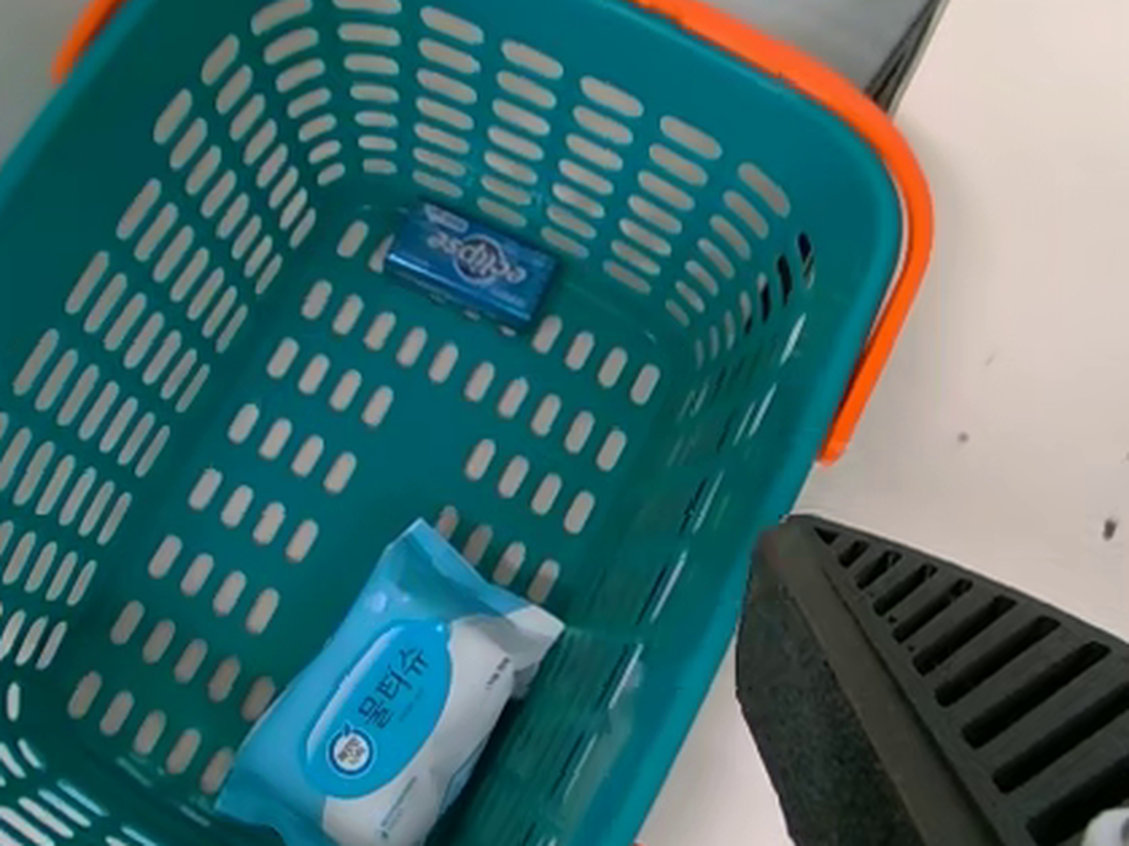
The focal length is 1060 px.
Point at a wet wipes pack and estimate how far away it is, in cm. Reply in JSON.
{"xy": [392, 712], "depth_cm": 43.3}
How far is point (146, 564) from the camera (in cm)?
50.0
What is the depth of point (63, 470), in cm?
42.1
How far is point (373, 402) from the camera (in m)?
0.519
